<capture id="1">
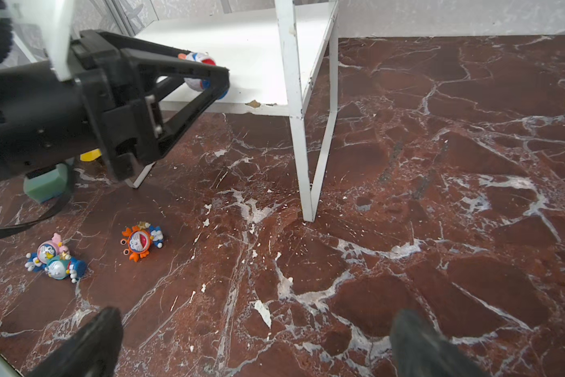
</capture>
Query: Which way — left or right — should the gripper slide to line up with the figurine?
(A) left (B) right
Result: (A) left
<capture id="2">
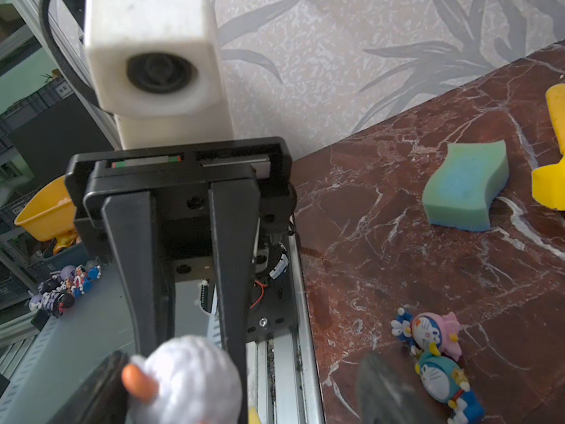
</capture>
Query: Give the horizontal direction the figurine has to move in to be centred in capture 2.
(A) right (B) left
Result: (B) left
